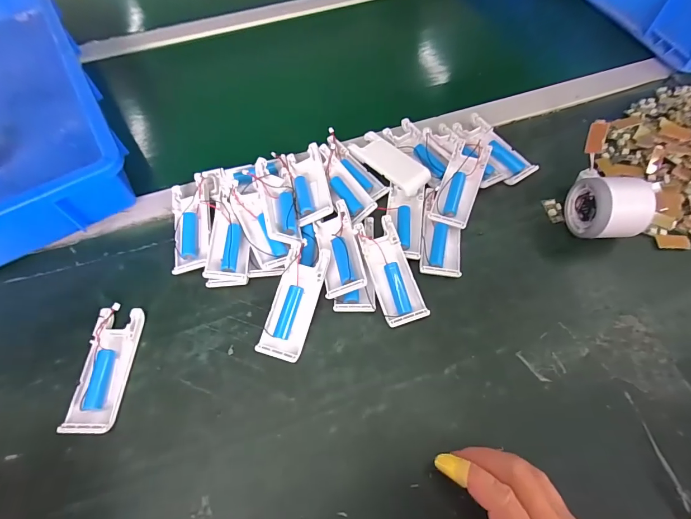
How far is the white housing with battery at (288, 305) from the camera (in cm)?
33.4
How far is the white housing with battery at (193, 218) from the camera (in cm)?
38.3
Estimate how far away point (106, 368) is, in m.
0.309
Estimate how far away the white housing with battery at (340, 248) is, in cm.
35.1
